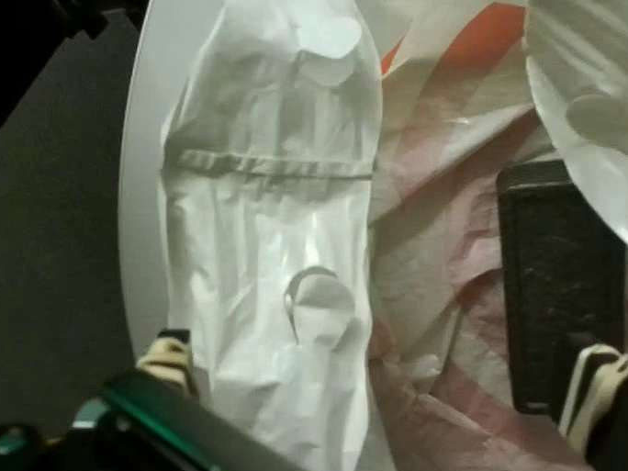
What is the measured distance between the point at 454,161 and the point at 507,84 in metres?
0.040

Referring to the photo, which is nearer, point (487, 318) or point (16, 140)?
point (487, 318)

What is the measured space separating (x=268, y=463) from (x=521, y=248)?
234 mm

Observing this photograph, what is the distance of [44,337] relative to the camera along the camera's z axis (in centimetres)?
194.8

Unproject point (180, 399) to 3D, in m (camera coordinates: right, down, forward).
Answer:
(-0.022, 0.027, 0.108)

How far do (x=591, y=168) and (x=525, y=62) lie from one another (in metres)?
0.056

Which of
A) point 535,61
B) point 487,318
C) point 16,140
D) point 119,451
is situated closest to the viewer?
point 119,451

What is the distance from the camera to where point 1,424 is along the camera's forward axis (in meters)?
2.147

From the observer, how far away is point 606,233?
0.293m

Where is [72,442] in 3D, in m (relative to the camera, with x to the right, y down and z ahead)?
(-0.040, 0.035, 0.109)

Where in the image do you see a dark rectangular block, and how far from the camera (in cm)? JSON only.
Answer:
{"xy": [561, 267], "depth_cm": 30.1}

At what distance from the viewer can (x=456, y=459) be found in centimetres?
39.6

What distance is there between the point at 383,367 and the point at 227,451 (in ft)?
0.978

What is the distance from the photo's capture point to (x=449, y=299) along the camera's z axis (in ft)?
1.174

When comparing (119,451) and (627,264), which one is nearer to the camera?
(119,451)

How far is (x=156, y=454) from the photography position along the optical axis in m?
0.097

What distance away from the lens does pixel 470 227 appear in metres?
0.338

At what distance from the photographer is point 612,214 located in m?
0.275
